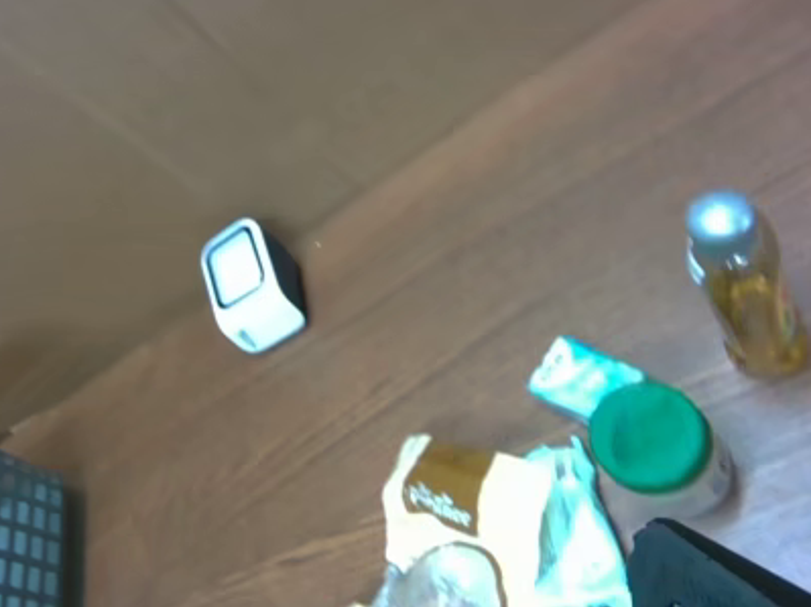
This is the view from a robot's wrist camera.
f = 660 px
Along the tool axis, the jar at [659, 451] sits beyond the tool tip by 24 cm.
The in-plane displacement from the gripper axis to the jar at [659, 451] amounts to 20 cm right and 16 cm down.
